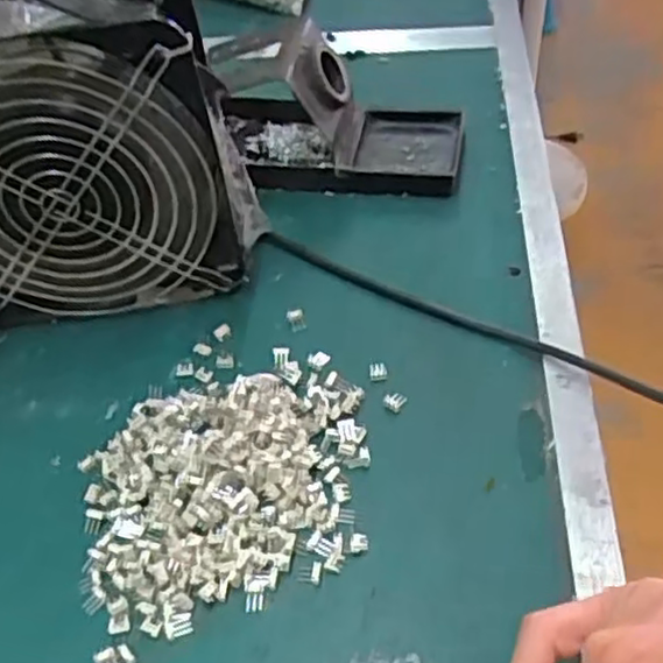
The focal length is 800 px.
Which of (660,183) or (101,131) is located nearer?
(101,131)

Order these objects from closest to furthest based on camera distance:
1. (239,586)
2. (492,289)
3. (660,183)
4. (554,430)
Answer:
(239,586) → (554,430) → (492,289) → (660,183)

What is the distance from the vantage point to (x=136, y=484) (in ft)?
1.144

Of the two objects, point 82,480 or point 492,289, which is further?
point 492,289

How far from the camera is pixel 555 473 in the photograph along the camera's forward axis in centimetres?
33.8

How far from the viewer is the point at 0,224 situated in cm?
38.4

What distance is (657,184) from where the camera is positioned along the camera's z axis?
164.7cm

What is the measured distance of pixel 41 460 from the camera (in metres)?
0.370

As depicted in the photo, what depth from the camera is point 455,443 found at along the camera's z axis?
0.357 metres

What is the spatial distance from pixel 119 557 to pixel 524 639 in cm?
16.9

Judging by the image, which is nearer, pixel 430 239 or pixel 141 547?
pixel 141 547

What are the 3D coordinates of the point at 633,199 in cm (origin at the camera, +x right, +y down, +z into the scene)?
(61.0, -26.2, 161.0)

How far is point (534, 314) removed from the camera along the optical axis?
0.399 m

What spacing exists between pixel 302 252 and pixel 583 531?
217 mm

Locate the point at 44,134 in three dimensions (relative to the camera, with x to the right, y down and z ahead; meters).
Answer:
(-0.121, -0.082, 0.353)

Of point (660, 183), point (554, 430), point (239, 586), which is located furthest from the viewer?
point (660, 183)

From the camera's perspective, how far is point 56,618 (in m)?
0.315

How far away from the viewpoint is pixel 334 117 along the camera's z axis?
475mm

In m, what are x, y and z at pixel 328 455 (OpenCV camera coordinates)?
(-0.001, 0.056, 0.353)

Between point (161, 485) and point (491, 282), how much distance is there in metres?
0.196

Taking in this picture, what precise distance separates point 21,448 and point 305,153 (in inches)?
9.54

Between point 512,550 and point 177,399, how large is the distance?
0.169 metres

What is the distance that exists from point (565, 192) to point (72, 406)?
1.442 metres
